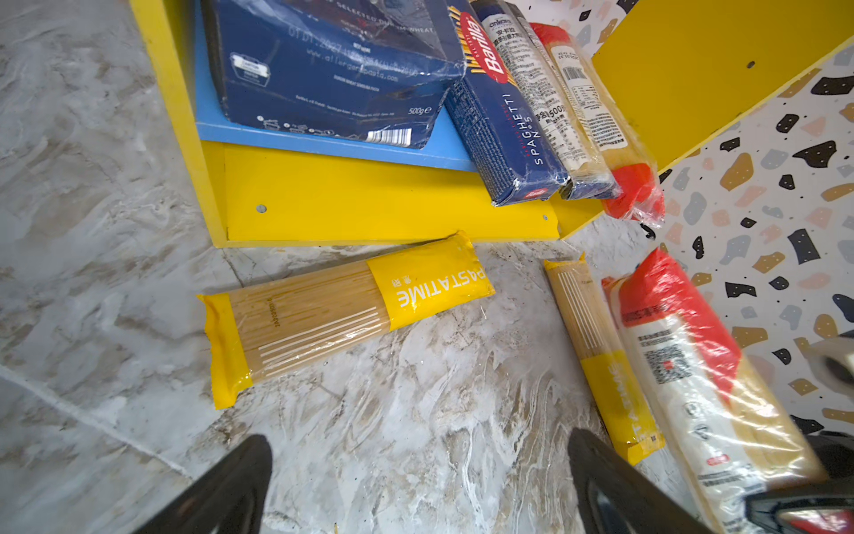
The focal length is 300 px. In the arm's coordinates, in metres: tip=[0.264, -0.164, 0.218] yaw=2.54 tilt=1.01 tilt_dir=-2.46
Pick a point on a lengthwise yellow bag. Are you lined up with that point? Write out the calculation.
Lengthwise yellow bag: at (277, 325)
Going straight down, the gripper lands at: (321, 452)
Offset right in the picture ≈ -0.054 m
Offset up in the picture ≈ 0.093 m
Picture right, in the arm's axes = (cos(yaw), sin(yaw)) = (cos(2.54), sin(2.54)) = (-0.824, 0.566)
Picture up, in the arm's axes = (-sin(yaw), cos(yaw)) = (-0.566, -0.824)
Move = offset right × picture right + offset up × picture up = -0.054 × (-0.824, 0.566) + 0.093 × (-0.566, -0.824) = (-0.008, -0.107) m
New position = tip + move = (0.264, -0.164) + (-0.008, -0.107) = (0.256, -0.271) m
Distance to move = √((-0.008)² + (-0.107)²) = 0.107 m
Lined up (within 0.02 m)? 0.107 ≥ 0.02, so no
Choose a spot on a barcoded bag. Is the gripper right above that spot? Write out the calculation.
Barcoded bag: at (739, 447)
Going straight down, the gripper lands at: (321, 452)
Offset right in the picture ≈ 0.272 m
Offset up in the picture ≈ 0.000 m
Picture right, in the arm's axes = (cos(yaw), sin(yaw)) = (cos(2.54), sin(2.54)) = (-0.824, 0.566)
Picture up, in the arm's axes = (-sin(yaw), cos(yaw)) = (-0.566, -0.824)
Move = offset right × picture right + offset up × picture up = 0.272 × (-0.824, 0.566) + 0.000 × (-0.566, -0.824) = (-0.224, 0.154) m
New position = tip + move = (0.264, -0.164) + (-0.224, 0.154) = (0.040, -0.010) m
Distance to move = √((-0.224)² + 0.154²) = 0.272 m
Lined up (within 0.02 m)? 0.272 ≥ 0.02, so no
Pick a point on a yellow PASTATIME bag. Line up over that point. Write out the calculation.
Yellow PASTATIME bag: at (431, 277)
Going straight down, the gripper lands at: (321, 452)
Offset right in the picture ≈ 0.092 m
Offset up in the picture ≈ 0.163 m
Picture right, in the arm's axes = (cos(yaw), sin(yaw)) = (cos(2.54), sin(2.54)) = (-0.824, 0.566)
Picture up, in the arm's axes = (-sin(yaw), cos(yaw)) = (-0.566, -0.824)
Move = offset right × picture right + offset up × picture up = 0.092 × (-0.824, 0.566) + 0.163 × (-0.566, -0.824) = (-0.168, -0.082) m
New position = tip + move = (0.264, -0.164) + (-0.168, -0.082) = (0.096, -0.246) m
Distance to move = √((-0.168)² + (-0.082)²) = 0.187 m
Lined up before the move (within 0.02 m)? 0.187 ≥ 0.02, so no
